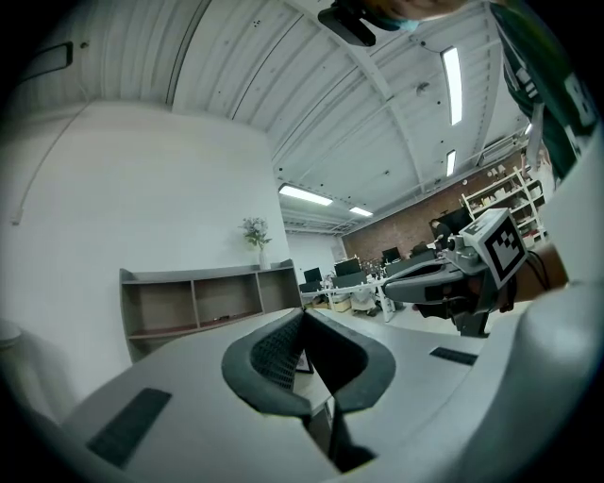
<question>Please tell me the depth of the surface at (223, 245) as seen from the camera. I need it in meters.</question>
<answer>Approximately 0.933m.</answer>
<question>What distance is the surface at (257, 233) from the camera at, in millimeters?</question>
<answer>Approximately 913mm.</answer>
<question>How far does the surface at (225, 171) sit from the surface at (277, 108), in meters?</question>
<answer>Approximately 1.196m.</answer>
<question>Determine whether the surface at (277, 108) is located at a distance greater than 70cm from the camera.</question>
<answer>Yep.</answer>
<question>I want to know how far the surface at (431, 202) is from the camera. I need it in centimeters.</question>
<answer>Approximately 418.9cm.</answer>
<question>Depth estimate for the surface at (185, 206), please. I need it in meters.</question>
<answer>Approximately 0.829m.</answer>
